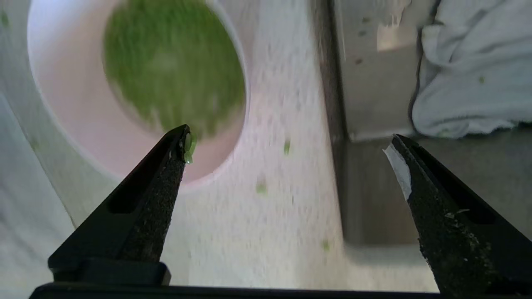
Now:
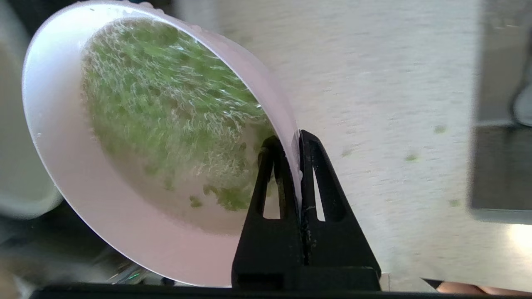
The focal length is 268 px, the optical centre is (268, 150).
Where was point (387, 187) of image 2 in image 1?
[232, 232]
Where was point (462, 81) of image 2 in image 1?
[286, 85]
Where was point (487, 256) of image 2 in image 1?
out of view
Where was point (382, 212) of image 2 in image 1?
[235, 264]
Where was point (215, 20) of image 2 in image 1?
out of view
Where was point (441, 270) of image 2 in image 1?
out of view
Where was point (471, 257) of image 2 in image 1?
out of view
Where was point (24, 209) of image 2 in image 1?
out of view
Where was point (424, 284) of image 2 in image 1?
out of view
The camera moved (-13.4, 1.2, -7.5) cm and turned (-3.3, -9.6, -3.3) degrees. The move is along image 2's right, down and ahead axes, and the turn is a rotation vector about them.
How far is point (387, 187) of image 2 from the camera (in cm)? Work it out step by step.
Match in image 1: (232, 232)
Lens distortion: small
Corrected for the turn = (232, 232) rotated by (3.3, 9.6, 3.3) degrees = (273, 214)
Shift in x = 273 - 387 = -114 px
Pixels from centre = 273 - 268 = 5 px
Depth = (focal length * move right - pixels from centre * move ahead) / shift = (268 * (-13.4) - 5 * (-7.5)) / (-114) = (-3591.2 - (-37.5)) / (-114) = -3553.7 / (-114) = 31.2 cm
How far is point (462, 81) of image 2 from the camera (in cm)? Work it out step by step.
Match in image 1: (286, 85)
Lens distortion: small
Corrected for the turn = (286, 85) rotated by (3.3, 9.6, 3.3) degrees = (337, 69)
Shift in x = 337 - 462 = -125 px
Pixels from centre = 337 - 268 = 69 px
Depth = (focal length * move right - pixels from centre * move ahead) / shift = (268 * (-13.4) - 69 * (-7.5)) / (-125) = (-3591.2 - (-517.5)) / (-125) = -3073.7 / (-125) = 24.6 cm
